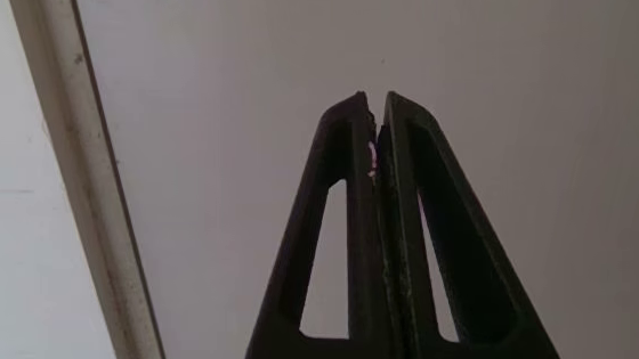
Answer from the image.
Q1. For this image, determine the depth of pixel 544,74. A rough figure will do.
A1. Approx. 0.56 m.

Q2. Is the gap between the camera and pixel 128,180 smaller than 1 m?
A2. Yep.

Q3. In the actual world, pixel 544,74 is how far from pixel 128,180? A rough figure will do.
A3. Approx. 0.35 m.

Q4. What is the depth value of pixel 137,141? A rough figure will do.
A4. Approx. 0.61 m.

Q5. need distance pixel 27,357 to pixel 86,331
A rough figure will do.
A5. Approx. 0.08 m.

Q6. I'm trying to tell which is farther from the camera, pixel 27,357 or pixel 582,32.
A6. Pixel 27,357.

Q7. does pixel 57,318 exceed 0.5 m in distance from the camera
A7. Yep.

